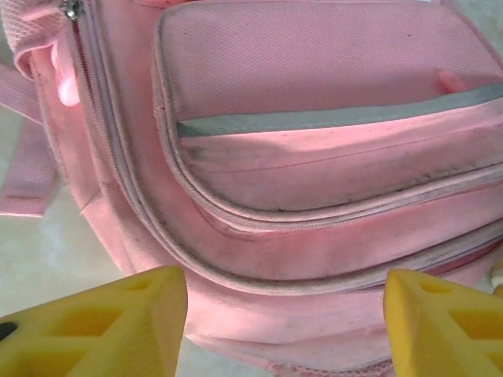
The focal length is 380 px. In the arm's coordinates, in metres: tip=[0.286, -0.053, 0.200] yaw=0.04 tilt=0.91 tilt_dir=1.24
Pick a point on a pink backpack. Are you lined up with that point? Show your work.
Pink backpack: at (326, 168)
Spot straight below the gripper: (199, 290)
Error right in the picture ≈ 0.049 m
Error up in the picture ≈ 0.056 m
Picture right, in the arm's axes = (cos(yaw), sin(yaw)) = (cos(0.04), sin(0.04)) = (0.999, 0.040)
Picture up, in the arm's axes = (-sin(yaw), cos(yaw)) = (-0.040, 0.999)
Move = error right × picture right + error up × picture up = 0.049 × (0.999, 0.040) + 0.056 × (-0.040, 0.999) = (0.047, 0.058) m
Target = tip + move = (0.286, -0.053) + (0.047, 0.058) = (0.333, 0.005) m
Distance to move = √(0.047² + 0.058²) = 0.075 m
Lined up (within 0.02 m)? 0.075 ≥ 0.02, so no
